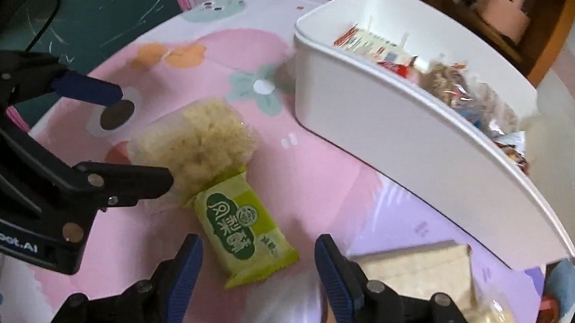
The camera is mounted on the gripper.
**Suppose the flat beige wafer pack at pixel (416, 272) gets packed so it sits right over the green snack pack at pixel (244, 224). In the photo, does the flat beige wafer pack at pixel (416, 272) move left or right?**
left

**The flat beige wafer pack at pixel (416, 272) should sit in the middle of the final image. Trimming is not allowed, only adding canvas: which side, right or left?**
right

**Suppose the image is cut in two down the middle and only the left piece is saved. Is the part of the white bin at pixel (397, 133) in the saved piece?**
no

**If the image were cropped to keep only x >= width / 2, would the part of the white bin at pixel (397, 133) be cut out?**
no

